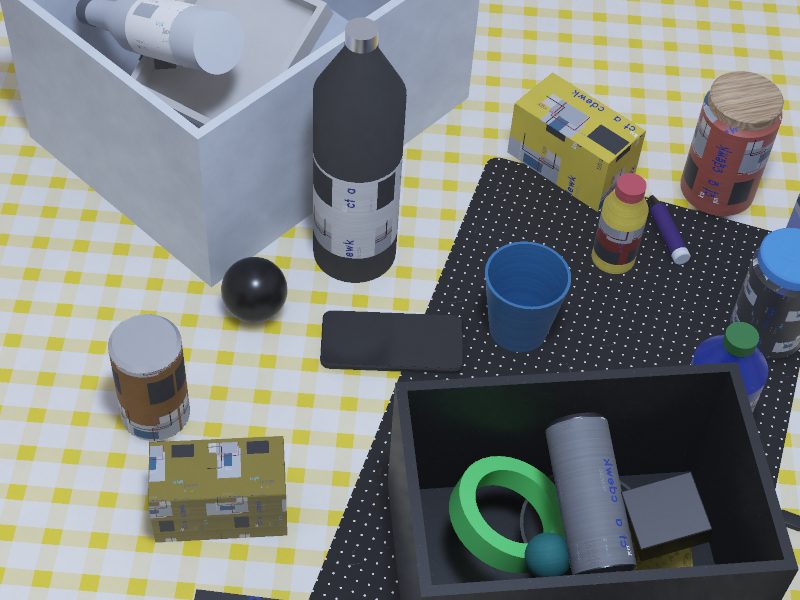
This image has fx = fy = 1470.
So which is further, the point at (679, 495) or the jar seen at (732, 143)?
Between the point at (679, 495) and the jar seen at (732, 143), the more distant from the lens is the jar seen at (732, 143).
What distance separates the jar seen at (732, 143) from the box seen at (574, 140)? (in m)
The 3D distance between the jar seen at (732, 143) and the box seen at (574, 140) comes to 0.16 m.
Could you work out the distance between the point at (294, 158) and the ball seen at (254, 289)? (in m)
Measured point to point, the point at (294, 158) and the ball seen at (254, 289) are 0.15 m apart.
